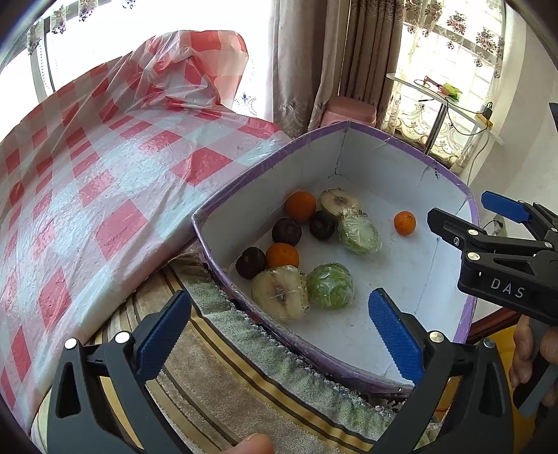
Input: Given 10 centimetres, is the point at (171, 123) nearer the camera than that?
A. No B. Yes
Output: A
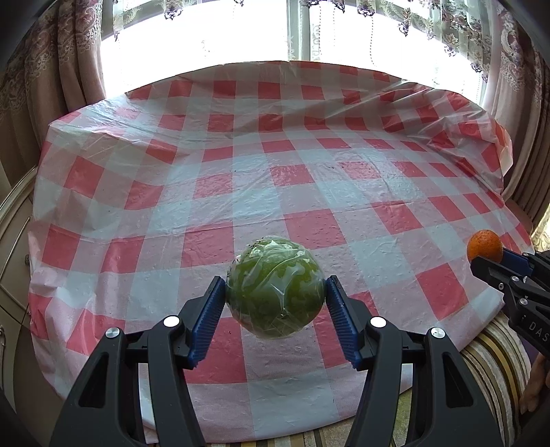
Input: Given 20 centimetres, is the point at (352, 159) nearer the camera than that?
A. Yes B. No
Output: B
